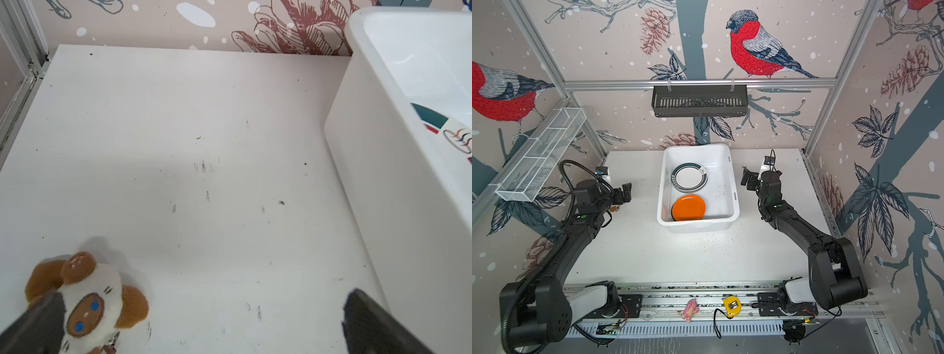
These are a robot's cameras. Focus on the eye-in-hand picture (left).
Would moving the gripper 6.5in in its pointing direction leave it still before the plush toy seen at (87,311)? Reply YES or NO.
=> NO
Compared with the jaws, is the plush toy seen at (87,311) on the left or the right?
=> I'd say left.
